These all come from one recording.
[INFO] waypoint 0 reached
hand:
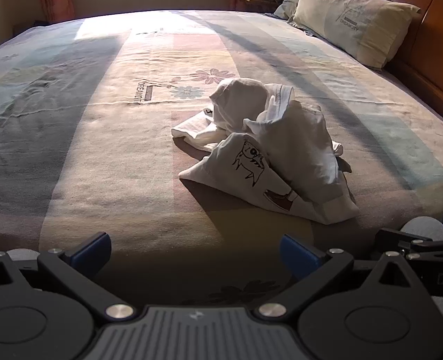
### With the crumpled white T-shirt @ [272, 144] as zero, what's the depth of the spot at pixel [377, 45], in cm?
Looks like 45.6 cm.

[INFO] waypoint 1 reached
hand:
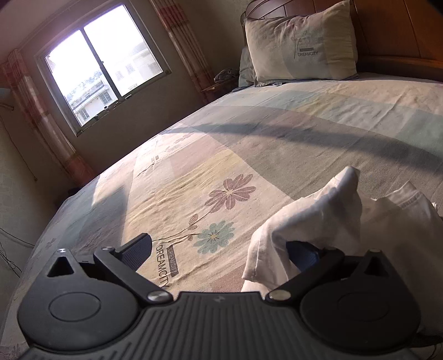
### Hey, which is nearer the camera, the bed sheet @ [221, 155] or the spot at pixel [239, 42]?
The nearer one is the bed sheet @ [221, 155].

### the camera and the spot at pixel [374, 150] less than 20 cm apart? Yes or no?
No.

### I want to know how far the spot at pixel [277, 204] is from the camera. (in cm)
It's roughly 31.5 cm from the lens.

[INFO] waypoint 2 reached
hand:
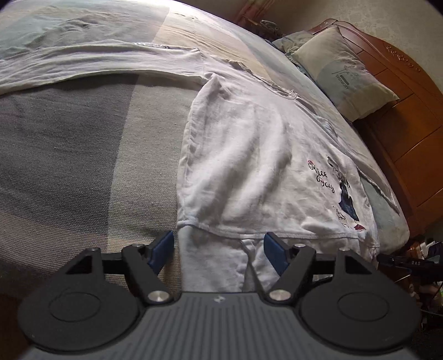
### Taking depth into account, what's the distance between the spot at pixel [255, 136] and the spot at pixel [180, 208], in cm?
Roughly 17.2 cm.

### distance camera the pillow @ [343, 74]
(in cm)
Roughly 83.7 cm.

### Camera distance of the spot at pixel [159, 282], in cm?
Around 6.7 cm.

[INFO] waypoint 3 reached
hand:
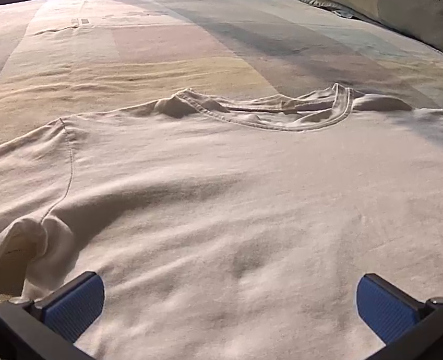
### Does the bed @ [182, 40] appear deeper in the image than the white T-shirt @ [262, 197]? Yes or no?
Yes.

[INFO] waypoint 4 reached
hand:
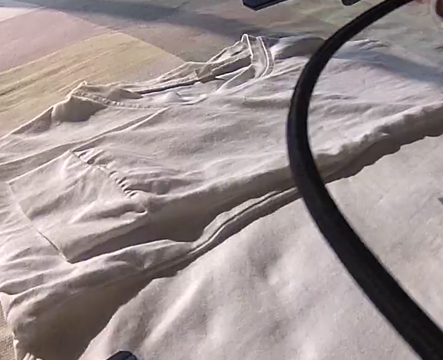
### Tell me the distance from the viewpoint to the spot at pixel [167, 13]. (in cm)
Its depth is about 58.2 cm.

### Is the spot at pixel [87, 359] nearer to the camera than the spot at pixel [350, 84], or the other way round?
The spot at pixel [87, 359].

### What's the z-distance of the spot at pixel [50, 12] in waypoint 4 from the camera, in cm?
Its depth is about 63.1 cm.

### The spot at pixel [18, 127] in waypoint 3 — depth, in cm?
I'd estimate 33.6 cm.

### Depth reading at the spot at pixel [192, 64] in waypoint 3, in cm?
About 50.9 cm from the camera.

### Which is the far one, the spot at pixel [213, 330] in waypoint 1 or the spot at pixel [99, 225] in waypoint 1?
The spot at pixel [99, 225] in waypoint 1.

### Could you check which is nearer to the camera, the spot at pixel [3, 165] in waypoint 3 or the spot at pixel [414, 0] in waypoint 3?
The spot at pixel [3, 165] in waypoint 3 is nearer the lens.

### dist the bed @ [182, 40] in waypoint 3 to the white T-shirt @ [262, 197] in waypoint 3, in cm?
Roughly 43.5 cm.

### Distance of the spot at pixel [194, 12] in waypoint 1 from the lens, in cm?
That's 182.3 cm.

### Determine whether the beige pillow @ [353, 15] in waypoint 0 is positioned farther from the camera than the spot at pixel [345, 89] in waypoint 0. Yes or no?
Yes.

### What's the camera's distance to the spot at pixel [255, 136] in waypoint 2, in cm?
The camera is 29.1 cm from the spot at pixel [255, 136] in waypoint 2.

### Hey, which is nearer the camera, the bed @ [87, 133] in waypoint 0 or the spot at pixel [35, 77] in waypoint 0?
The bed @ [87, 133] in waypoint 0 is closer to the camera.

